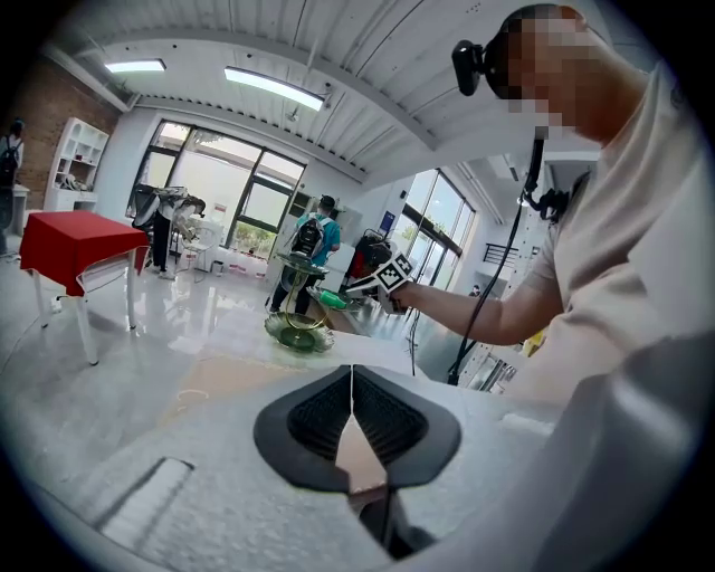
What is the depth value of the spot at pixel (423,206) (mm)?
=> approximately 4323 millimeters
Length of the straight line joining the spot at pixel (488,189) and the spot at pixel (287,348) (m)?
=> approximately 6.605 meters
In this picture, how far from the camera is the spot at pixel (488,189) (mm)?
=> approximately 4127 millimeters
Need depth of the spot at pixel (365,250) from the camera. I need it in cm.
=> approximately 341.0 centimeters
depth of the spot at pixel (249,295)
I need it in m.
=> approximately 2.387 meters
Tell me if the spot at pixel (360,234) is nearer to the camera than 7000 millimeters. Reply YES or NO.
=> YES
